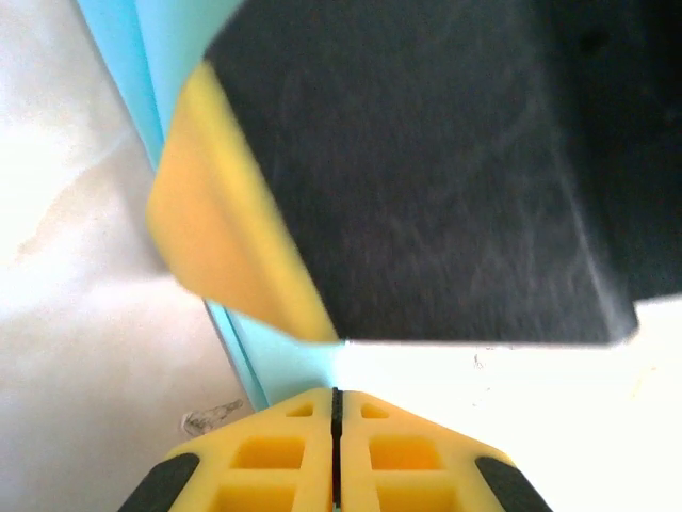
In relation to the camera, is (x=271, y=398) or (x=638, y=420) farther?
(x=638, y=420)

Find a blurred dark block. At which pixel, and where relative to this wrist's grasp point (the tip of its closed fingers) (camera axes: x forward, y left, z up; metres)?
(426,161), offset (-0.050, -0.009, 0.044)

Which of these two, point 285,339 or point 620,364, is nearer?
point 285,339

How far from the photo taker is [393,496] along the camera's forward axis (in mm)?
58

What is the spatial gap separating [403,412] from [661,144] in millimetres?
58

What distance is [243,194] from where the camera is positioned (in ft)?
0.157

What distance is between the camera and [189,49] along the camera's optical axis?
0.082 meters

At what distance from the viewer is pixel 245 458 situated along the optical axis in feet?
0.229

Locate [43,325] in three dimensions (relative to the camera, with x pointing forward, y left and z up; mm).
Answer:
(70, 49, -11)

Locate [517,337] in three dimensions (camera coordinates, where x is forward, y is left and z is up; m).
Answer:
(0.048, -0.021, -0.009)

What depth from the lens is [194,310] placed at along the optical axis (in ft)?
0.271

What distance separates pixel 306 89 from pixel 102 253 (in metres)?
0.052

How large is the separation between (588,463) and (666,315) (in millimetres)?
85

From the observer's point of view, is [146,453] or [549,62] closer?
[549,62]

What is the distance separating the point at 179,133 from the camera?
0.166 ft

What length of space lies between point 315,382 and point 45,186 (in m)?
0.066

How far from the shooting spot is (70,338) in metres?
0.072

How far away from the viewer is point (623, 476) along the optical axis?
0.163 meters
